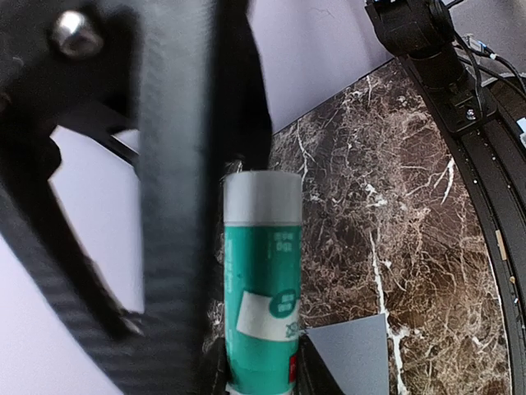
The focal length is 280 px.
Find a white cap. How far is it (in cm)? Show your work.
Position in the image: (260, 197)
Opposite edges: (262, 171), (262, 225)
Apparent size = 225 - 171 = 54 px
Physical size ~ 1.4 cm
Distance = focal length * physical size / apparent size = 280 * 1.4 / 54 = 7.3 cm
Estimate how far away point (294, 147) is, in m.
0.514
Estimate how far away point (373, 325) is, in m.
0.235
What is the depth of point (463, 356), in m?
0.157
